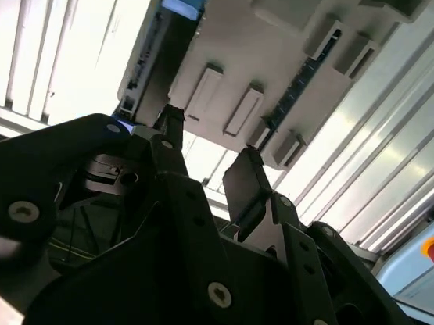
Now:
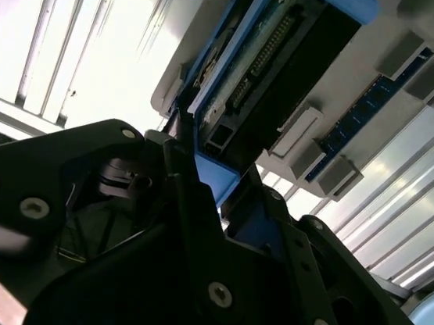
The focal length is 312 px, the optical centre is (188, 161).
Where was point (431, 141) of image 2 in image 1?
[368, 112]
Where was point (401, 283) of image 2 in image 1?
[369, 247]
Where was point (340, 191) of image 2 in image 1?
[289, 161]
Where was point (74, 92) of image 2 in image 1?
[53, 93]
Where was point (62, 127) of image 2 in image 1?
[46, 124]
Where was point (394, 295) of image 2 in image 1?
[364, 259]
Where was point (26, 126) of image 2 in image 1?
[15, 125]
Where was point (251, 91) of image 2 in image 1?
[142, 73]
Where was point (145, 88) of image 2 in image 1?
[111, 85]
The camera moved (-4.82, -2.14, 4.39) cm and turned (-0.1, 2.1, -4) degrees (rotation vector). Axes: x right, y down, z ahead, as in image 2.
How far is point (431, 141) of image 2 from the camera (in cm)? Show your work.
In image 1: (368, 112)
Lens distortion: small
Corrected for the turn = (368, 112) rotated by (0.1, -2.1, 4) degrees = (356, 124)
Parallax in x = 356 − 431 = -75 px
Pixels from centre = 356 − 188 = 168 px
Depth = (focal length × move right − pixels from centre × move ahead) / parallax = (312 × (-4.82) − 168 × 4.39) / (-75) = (-1503.84 − 737.52) / (-75) = -2241.36 / (-75) = 29.9 cm
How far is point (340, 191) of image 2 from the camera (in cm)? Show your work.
In image 1: (289, 161)
Lens distortion: small
Corrected for the turn = (289, 161) rotated by (0.1, -2.1, 4) degrees = (276, 167)
Parallax in x = 276 − 340 = -64 px
Pixels from centre = 276 − 188 = 88 px
Depth = (focal length × move right − pixels from centre × move ahead) / parallax = (312 × (-4.82) − 88 × 4.39) / (-64) = (-1503.84 − 386.32) / (-64) = -1890.16 / (-64) = 29.5 cm
